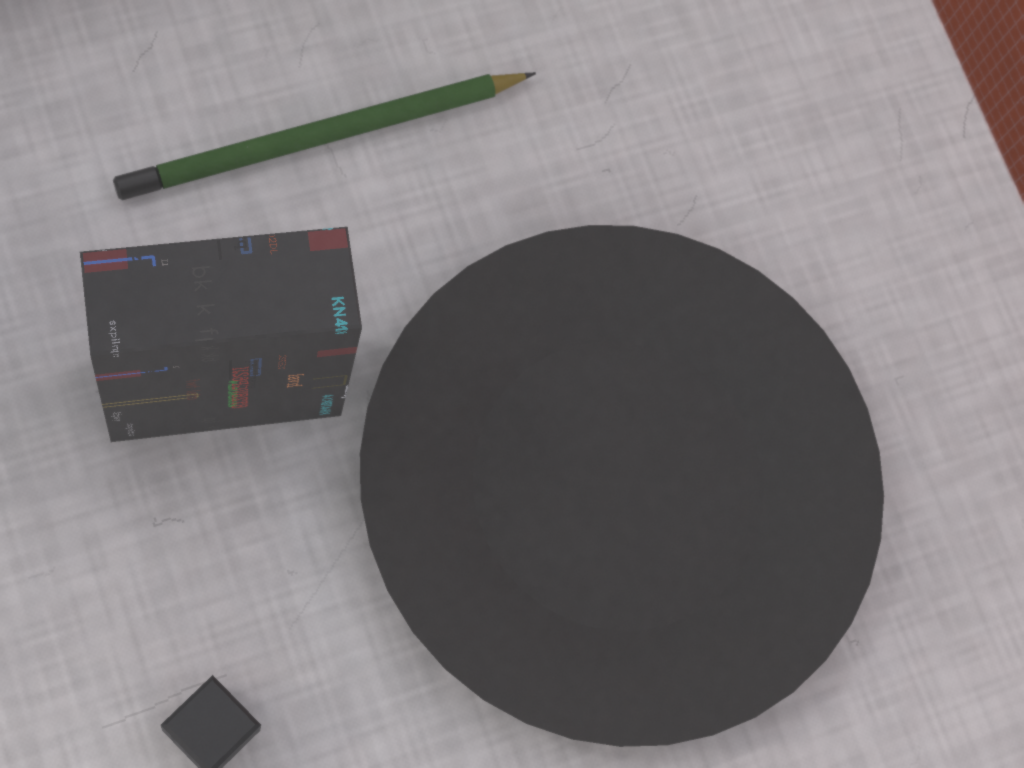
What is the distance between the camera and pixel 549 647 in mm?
556

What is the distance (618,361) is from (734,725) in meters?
0.124

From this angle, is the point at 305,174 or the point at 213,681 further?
the point at 305,174

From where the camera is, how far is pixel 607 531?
57.5cm

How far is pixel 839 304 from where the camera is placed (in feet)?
2.015

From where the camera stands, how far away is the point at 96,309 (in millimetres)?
478

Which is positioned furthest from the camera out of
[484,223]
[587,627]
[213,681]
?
[484,223]

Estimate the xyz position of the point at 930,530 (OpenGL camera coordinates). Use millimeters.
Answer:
(139, -49, -596)

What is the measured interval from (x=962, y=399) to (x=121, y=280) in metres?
0.291

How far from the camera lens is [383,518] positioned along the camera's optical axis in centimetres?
55.4

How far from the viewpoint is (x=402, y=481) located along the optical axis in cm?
56.0

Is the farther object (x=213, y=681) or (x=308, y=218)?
(x=308, y=218)

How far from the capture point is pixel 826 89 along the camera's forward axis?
63.7 cm

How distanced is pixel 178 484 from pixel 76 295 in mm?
70

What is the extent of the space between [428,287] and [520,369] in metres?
0.042

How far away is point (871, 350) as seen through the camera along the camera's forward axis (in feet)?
2.006

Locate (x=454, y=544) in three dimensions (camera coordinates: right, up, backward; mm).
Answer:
(-18, -50, -561)
